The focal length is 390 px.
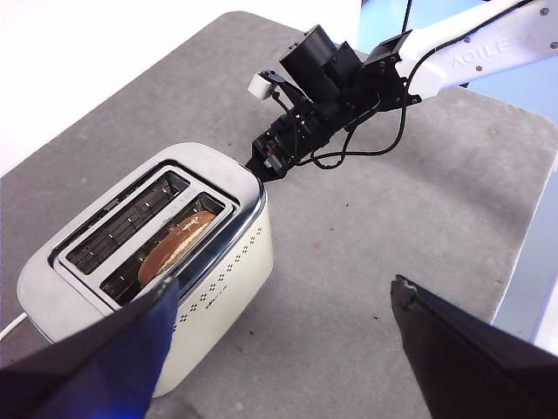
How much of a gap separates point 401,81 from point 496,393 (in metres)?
0.418

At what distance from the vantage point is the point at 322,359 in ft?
1.643

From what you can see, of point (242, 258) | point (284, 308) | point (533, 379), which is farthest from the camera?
point (284, 308)

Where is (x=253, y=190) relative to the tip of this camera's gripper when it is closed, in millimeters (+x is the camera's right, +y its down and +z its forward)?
(-35, -48, 301)

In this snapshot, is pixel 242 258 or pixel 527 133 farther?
pixel 527 133

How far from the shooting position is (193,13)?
91.5cm

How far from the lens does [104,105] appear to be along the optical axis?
790 millimetres

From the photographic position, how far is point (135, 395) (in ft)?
0.324

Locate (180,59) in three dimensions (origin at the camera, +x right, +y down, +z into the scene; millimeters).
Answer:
(-232, -330, 875)

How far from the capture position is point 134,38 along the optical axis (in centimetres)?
80.5

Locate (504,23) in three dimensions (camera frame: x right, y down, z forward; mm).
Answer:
(203, -174, 369)

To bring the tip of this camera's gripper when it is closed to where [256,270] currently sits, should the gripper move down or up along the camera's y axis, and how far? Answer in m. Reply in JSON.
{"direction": "down", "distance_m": 0.048}

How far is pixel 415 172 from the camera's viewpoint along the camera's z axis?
67.2cm

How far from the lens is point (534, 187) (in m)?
0.641

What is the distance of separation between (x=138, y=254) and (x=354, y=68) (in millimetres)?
324

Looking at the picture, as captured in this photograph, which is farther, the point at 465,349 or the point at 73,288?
the point at 73,288

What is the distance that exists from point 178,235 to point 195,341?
0.124 m

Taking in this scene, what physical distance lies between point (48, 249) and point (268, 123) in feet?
1.498

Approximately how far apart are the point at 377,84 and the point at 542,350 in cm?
42.2

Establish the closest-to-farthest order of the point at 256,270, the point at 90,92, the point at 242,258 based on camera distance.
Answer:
1. the point at 242,258
2. the point at 256,270
3. the point at 90,92

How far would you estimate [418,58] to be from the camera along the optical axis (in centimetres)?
42.1

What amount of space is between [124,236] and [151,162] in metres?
0.091

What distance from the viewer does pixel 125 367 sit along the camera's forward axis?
0.094m

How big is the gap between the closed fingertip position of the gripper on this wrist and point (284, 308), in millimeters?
422

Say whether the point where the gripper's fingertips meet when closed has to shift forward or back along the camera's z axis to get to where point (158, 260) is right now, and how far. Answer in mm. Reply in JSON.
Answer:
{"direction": "forward", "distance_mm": 255}

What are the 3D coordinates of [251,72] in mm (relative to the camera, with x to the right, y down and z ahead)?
(-72, -293, 843)

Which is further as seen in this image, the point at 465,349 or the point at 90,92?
the point at 90,92
